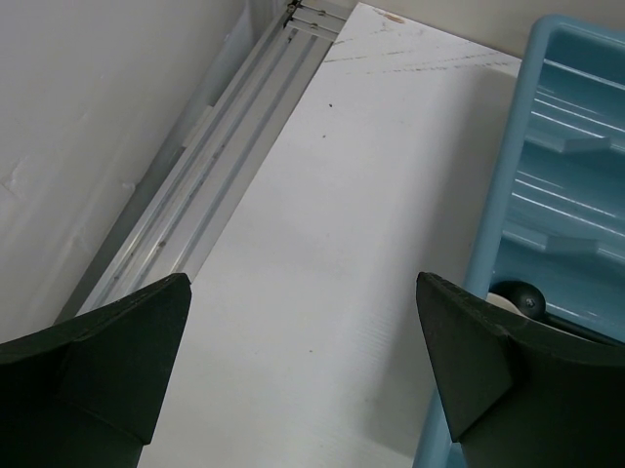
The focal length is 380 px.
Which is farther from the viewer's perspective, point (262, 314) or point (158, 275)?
point (158, 275)

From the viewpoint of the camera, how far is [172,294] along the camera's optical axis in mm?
133

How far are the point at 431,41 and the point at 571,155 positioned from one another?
243 millimetres

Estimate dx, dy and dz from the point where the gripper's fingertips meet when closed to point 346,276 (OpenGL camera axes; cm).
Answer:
(3.7, -2.1, -23.9)

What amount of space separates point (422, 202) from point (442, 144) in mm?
85

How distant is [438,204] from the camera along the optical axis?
42.4cm

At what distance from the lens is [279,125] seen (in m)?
0.464

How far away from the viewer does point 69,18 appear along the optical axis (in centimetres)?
30.3

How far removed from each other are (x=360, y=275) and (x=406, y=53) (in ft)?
1.047

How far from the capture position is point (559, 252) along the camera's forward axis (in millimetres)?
358

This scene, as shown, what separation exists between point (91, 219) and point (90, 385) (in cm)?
38.1

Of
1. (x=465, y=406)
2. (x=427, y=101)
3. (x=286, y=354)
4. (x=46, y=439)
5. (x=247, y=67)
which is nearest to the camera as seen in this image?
(x=46, y=439)

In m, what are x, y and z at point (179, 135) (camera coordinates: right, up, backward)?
(-0.185, 0.143, -0.519)

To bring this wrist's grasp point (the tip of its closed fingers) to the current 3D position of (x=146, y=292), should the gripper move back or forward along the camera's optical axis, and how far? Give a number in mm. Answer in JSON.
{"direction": "back", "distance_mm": 31}

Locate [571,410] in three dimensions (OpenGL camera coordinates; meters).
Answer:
(0.041, -0.027, -0.060)

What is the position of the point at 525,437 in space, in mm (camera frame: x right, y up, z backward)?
(41, -39, -74)

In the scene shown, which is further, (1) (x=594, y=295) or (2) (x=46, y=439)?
(1) (x=594, y=295)

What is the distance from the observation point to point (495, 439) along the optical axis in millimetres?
86

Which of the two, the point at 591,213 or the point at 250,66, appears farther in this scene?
the point at 250,66

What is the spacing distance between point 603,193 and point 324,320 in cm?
33.3

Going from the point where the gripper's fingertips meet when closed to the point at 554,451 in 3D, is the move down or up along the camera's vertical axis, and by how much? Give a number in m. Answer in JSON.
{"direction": "down", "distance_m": 0.023}

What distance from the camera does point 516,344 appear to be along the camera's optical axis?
0.077m

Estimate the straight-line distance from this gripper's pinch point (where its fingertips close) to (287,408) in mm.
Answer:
234

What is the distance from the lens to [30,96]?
294 millimetres

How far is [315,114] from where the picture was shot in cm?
46.2

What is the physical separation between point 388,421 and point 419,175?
26.0 cm

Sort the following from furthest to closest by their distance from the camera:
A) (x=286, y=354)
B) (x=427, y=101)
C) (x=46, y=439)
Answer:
1. (x=427, y=101)
2. (x=286, y=354)
3. (x=46, y=439)
